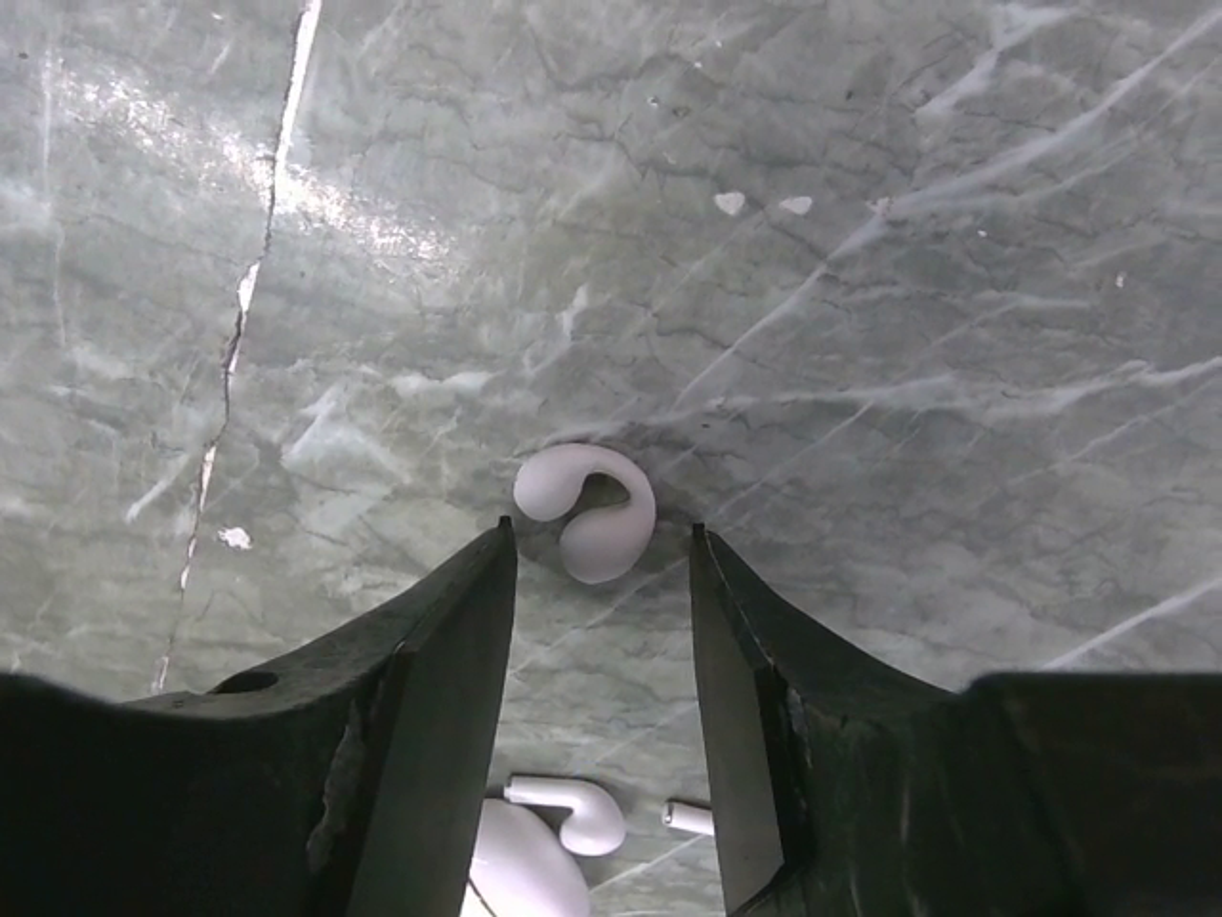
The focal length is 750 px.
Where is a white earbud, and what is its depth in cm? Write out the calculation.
Pixel: (592, 831)
Endpoints: (535, 778), (617, 845)
Size in the image = √((617 − 535)² + (845 − 778)²) = 106 px
Physical size ≈ 2.7 cm
Distance from the camera = focal length × physical size / size in the image = 750 × 2.7 / 106 = 19.1 cm
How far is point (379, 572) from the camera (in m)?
0.16
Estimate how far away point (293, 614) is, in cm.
16.9
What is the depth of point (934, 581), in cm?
15.6
